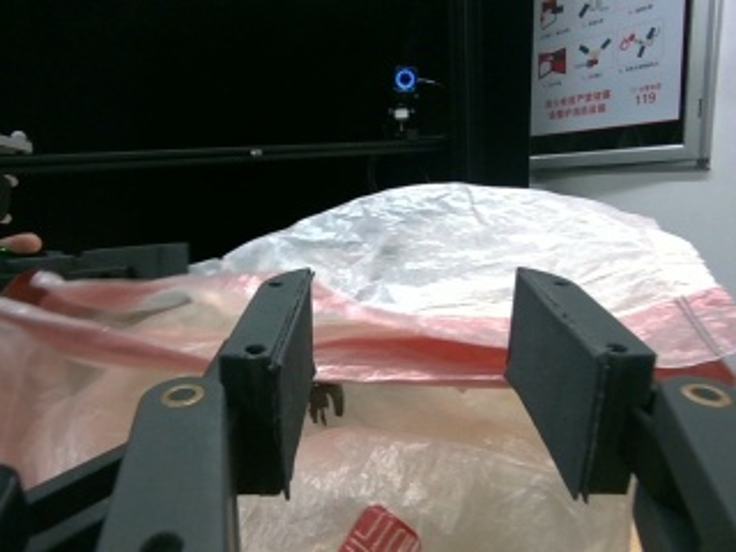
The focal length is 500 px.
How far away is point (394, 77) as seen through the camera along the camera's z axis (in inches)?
59.32

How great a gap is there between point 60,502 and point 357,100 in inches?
59.26

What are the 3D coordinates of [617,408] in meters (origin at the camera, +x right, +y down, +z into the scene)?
(0.038, 0.020, 0.076)

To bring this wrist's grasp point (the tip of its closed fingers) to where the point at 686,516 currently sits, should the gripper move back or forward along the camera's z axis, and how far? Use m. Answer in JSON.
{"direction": "back", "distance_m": 0.048}

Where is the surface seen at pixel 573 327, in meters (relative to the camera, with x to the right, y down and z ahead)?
(0.035, 0.009, 0.084)

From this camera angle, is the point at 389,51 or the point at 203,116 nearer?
the point at 203,116

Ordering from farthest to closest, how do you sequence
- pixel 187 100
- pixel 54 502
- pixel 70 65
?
pixel 187 100
pixel 70 65
pixel 54 502

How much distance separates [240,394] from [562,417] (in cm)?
5.5

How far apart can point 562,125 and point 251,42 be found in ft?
3.191

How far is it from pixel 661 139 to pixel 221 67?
1.188 meters

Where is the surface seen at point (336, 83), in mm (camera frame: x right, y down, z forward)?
(-88, -548, 1424)

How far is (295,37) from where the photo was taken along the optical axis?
4.384 ft

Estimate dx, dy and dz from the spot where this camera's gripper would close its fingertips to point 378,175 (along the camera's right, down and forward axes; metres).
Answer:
(0.024, -0.321, 1.459)

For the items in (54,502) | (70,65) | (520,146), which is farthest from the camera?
(520,146)

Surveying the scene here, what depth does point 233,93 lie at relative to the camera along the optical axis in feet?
4.177

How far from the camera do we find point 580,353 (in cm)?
8.0

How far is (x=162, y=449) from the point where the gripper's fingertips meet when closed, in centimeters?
6.4

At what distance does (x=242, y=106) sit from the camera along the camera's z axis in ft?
4.233

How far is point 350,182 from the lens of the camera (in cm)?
151.9

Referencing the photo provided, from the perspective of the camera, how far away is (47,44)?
1.050m

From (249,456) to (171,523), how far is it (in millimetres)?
29

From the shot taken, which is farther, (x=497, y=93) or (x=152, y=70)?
(x=497, y=93)

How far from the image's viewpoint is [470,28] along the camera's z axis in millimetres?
1478

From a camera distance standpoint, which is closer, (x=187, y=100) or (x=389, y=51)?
(x=187, y=100)

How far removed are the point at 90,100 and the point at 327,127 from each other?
1.962ft

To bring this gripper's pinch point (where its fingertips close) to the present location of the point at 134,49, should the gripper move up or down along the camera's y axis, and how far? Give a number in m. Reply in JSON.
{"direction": "up", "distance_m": 0.524}

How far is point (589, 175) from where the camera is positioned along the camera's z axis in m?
1.575
